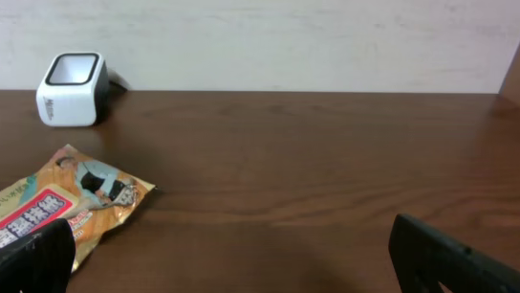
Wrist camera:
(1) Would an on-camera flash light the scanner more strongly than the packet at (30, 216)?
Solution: No
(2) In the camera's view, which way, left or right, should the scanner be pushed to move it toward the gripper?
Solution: Right
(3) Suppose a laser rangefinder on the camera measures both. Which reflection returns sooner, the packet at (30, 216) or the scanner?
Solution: The packet
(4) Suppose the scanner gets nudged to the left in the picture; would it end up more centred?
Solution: No
